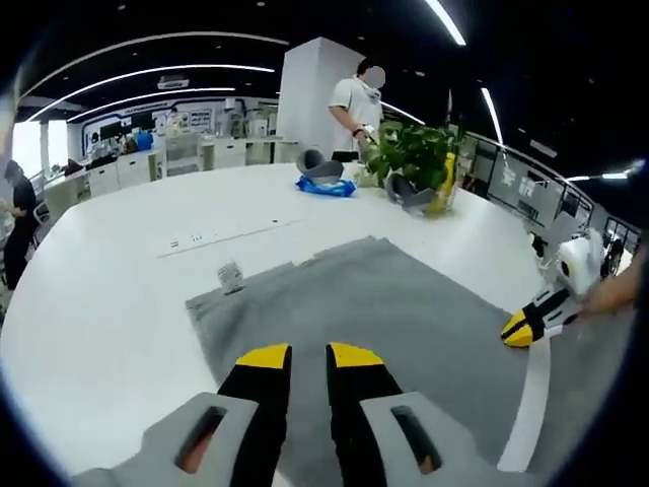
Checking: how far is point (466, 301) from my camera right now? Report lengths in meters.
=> Around 0.267 meters.
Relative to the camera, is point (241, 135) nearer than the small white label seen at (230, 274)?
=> Nope
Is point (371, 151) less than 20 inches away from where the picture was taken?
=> Nope
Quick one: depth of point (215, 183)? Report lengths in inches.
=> Roughly 25.5 inches from the viewpoint.
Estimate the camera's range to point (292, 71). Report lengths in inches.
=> Close to 110.3 inches.
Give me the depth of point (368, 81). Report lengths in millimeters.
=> Around 1297 millimeters.
